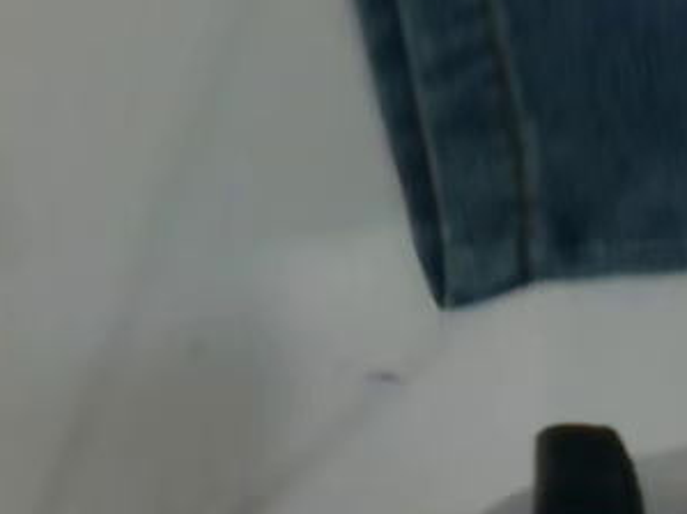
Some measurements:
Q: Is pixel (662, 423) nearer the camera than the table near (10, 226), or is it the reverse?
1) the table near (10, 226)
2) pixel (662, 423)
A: 1
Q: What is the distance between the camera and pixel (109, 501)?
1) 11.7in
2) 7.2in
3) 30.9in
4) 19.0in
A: 1
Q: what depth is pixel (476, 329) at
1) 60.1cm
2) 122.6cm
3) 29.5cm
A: 3
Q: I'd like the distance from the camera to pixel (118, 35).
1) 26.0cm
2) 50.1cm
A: 1
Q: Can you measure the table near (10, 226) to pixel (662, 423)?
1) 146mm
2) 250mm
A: 1
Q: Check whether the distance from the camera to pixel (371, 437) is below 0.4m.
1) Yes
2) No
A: 1
